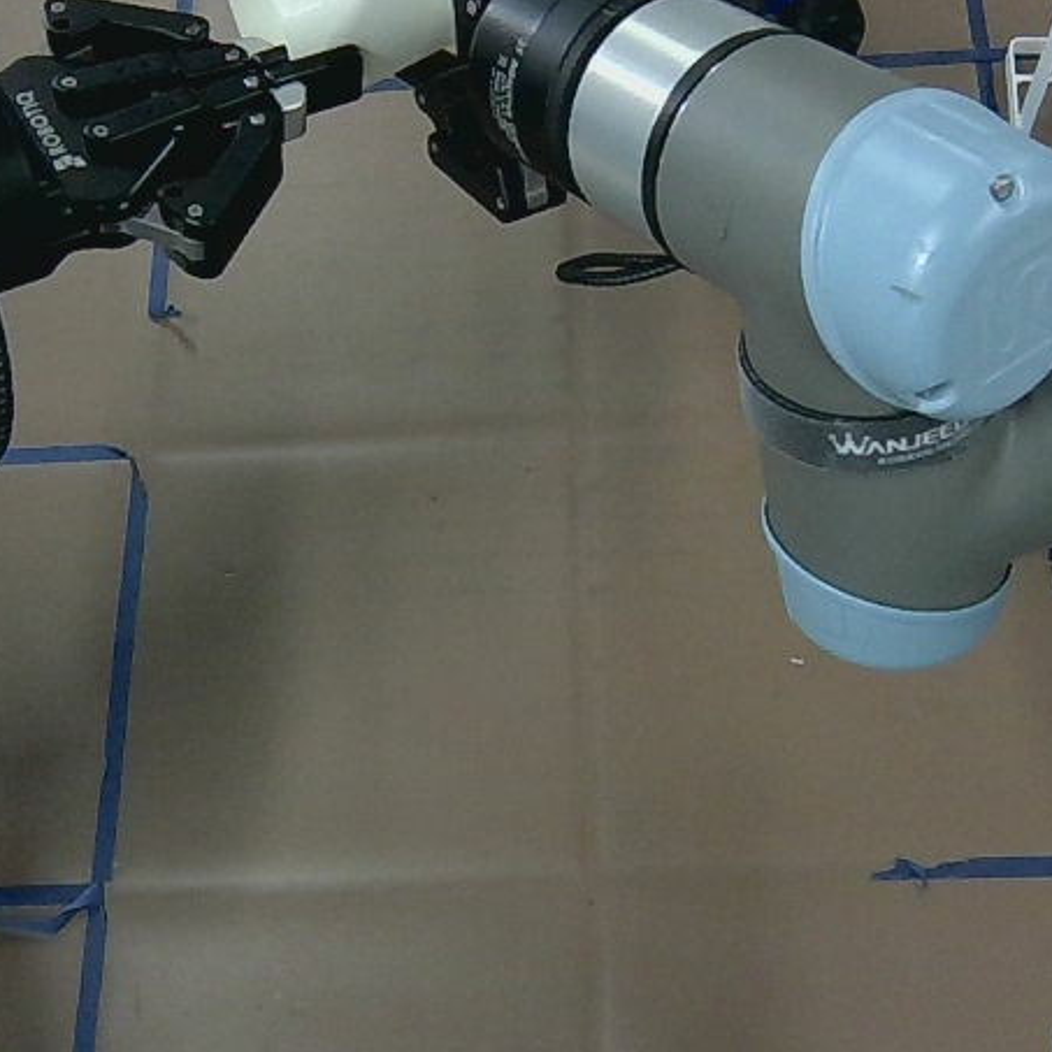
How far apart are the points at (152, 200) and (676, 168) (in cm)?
19.6
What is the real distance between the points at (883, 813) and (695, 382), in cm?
25.2
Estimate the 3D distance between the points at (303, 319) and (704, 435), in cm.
23.8
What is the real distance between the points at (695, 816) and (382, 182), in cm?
41.1
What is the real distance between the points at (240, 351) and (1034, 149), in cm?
59.6
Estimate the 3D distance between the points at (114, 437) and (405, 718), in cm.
23.1
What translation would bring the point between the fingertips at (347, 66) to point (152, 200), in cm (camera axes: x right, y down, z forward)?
-6.1, 5.6, -4.4
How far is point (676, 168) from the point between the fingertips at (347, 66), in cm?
18.9
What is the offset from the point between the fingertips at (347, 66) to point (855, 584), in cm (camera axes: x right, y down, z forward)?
16.8, 18.2, -9.9
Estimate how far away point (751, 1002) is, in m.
0.761
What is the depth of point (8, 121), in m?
0.511
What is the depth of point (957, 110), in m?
0.415
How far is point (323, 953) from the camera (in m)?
0.777
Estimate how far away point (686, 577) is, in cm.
84.5
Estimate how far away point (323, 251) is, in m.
0.942
